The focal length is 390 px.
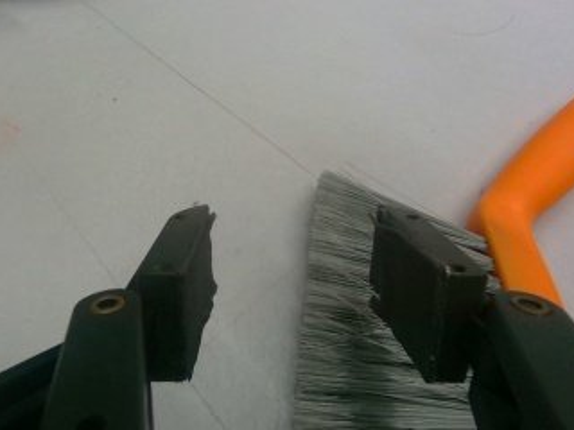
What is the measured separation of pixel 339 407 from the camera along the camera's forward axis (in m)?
0.11

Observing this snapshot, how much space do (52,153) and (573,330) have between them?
204 millimetres

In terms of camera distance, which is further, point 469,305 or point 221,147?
point 221,147

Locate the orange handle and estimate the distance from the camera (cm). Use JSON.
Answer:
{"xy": [547, 169], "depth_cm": 16.3}

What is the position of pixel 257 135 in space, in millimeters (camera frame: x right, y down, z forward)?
(-15, -39, 188)

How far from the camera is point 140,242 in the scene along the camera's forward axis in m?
0.15

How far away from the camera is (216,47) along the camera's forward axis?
22.8 centimetres

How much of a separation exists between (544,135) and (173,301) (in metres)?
0.18

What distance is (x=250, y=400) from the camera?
12.4cm

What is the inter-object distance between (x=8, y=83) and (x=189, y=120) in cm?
11.6

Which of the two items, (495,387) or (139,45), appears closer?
(495,387)

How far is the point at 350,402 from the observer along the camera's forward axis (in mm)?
105

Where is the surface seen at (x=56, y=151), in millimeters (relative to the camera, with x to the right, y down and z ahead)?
(-113, -31, 183)

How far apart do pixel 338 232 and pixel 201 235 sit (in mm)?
80

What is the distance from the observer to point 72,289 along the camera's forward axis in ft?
0.47

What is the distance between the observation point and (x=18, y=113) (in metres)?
0.20

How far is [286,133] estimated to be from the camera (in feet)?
0.62

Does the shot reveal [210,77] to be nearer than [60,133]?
No
